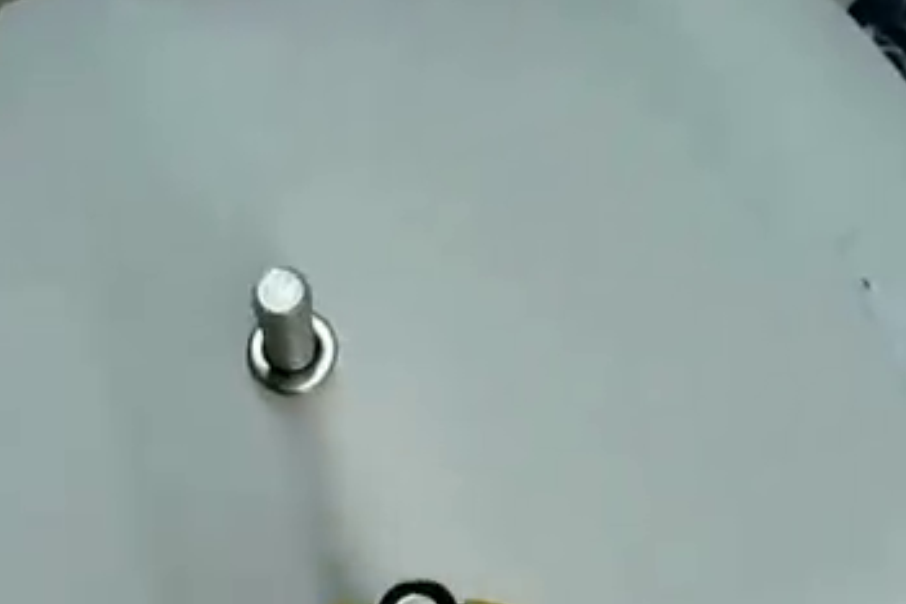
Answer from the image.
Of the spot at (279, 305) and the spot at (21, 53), the spot at (279, 305) is higher.
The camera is 222 mm above the table.
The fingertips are 85 mm off the table.
